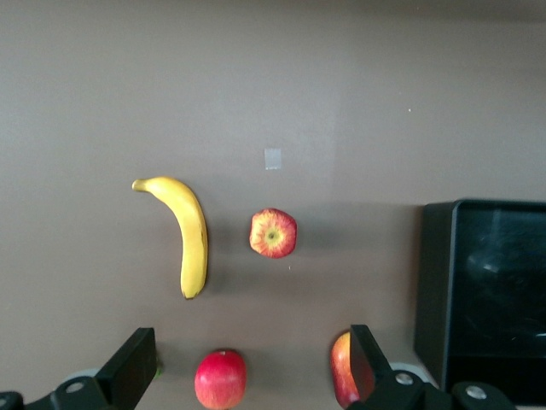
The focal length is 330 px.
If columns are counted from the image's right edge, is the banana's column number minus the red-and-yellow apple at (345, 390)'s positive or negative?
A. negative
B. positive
B
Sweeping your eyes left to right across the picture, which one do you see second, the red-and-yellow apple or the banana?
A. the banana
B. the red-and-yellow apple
B
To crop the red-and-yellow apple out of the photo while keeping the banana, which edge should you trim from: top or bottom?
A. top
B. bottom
B
